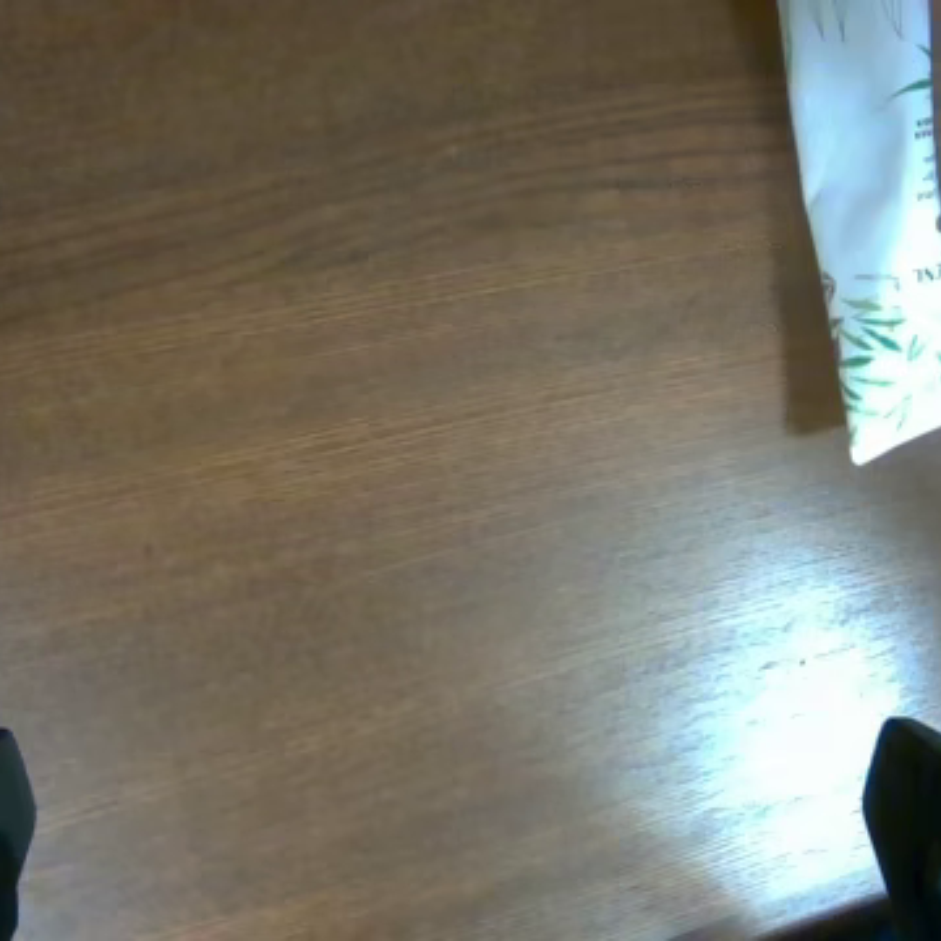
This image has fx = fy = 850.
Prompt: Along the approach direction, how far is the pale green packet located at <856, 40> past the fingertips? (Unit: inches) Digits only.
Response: 11.0

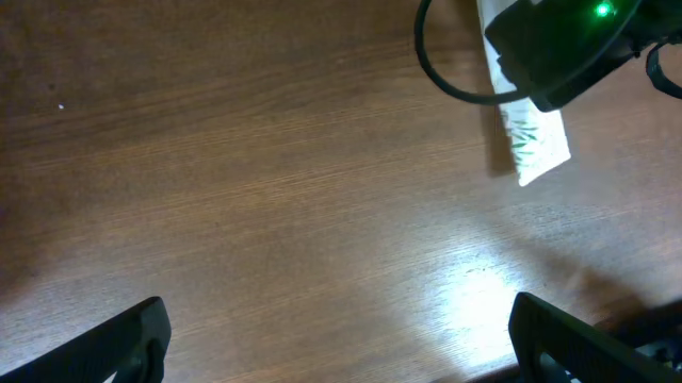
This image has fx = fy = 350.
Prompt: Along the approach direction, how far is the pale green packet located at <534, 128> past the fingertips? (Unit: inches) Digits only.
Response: 10.1

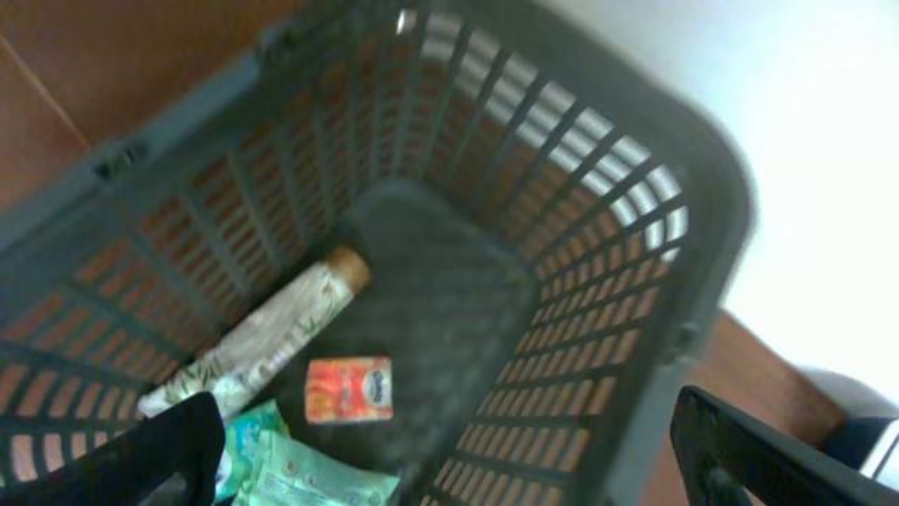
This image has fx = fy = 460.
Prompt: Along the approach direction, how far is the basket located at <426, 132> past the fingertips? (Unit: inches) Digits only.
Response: 15.3

